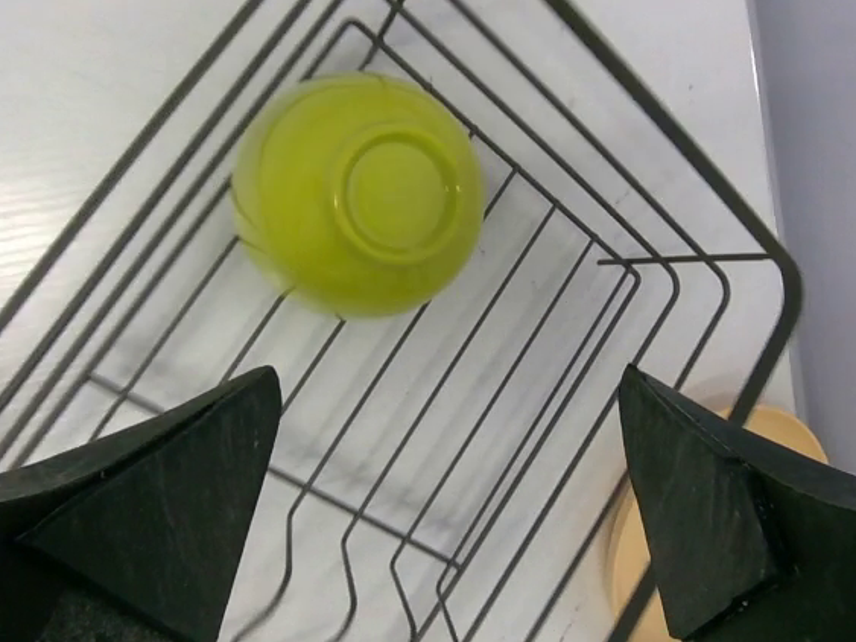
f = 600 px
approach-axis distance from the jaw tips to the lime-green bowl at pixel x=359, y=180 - 0.095 m
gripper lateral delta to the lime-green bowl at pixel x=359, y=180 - left by 0.035 m
